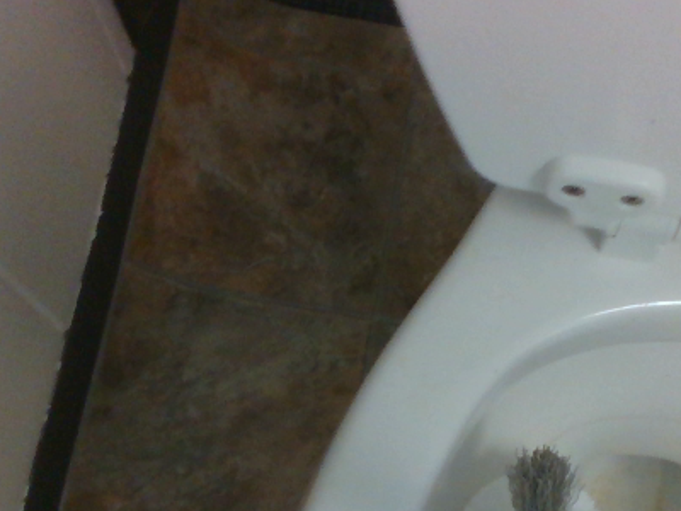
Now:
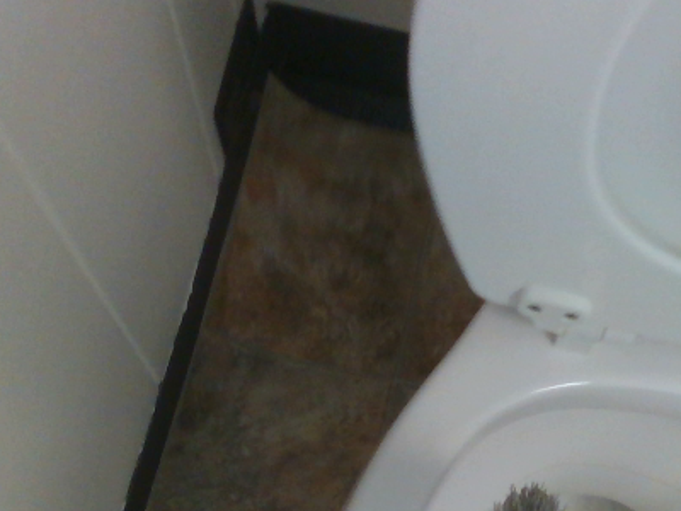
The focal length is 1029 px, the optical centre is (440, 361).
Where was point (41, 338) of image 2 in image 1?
out of view
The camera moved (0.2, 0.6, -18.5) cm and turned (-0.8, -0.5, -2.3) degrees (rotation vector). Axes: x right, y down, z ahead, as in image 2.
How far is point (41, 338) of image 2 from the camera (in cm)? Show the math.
Match in image 1: out of view, so can't triangulate
Depth by eye ≈ 62.0 cm
